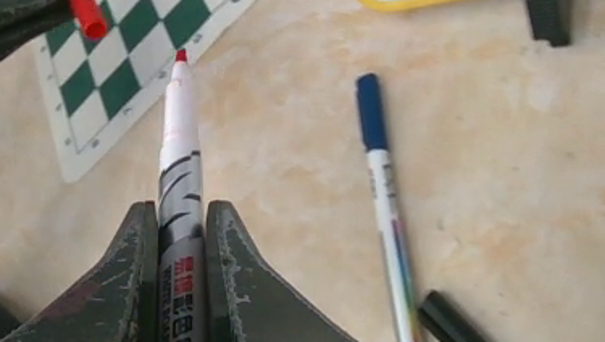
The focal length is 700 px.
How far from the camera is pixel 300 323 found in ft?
0.281

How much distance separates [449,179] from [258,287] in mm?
246

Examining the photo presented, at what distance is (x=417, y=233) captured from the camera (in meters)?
0.333

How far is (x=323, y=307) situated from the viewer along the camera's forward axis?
0.351 metres

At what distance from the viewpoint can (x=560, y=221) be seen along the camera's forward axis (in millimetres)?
298

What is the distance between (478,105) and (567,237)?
71 millimetres

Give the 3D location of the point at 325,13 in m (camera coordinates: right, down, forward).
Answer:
(0.012, -0.090, 0.401)

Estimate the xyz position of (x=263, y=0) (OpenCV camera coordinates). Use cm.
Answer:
(-2.5, -10.7, 43.3)

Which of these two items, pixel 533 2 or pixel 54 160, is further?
pixel 54 160

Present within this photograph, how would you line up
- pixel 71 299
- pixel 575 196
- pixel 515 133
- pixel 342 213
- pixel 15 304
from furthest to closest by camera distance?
pixel 15 304 → pixel 342 213 → pixel 515 133 → pixel 575 196 → pixel 71 299

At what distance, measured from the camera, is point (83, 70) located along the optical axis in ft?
1.736

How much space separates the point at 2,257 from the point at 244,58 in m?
0.261

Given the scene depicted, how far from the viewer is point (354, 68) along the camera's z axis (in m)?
0.379

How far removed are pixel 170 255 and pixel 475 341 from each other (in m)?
0.216

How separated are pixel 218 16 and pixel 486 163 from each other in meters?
0.211

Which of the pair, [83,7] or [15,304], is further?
[15,304]

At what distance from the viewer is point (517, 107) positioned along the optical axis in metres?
0.321

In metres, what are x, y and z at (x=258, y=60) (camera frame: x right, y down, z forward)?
(-0.027, -0.067, 0.421)

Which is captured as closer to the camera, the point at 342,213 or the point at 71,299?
the point at 71,299

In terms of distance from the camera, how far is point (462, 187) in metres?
0.327

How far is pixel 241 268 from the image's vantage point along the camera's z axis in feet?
0.336

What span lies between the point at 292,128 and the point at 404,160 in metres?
0.074

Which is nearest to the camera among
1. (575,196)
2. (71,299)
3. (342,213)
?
(71,299)
